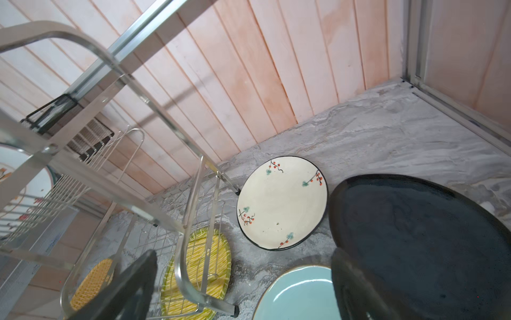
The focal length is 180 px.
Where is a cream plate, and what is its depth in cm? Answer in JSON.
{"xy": [281, 208], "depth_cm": 37.0}
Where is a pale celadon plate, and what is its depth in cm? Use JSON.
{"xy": [299, 297], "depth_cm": 26.8}
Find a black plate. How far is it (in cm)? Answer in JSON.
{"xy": [416, 232], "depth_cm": 24.2}
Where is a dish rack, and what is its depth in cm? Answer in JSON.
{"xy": [86, 178], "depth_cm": 17.3}
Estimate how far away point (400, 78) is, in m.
0.43
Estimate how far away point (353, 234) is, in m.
0.28
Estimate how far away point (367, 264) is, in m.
0.25
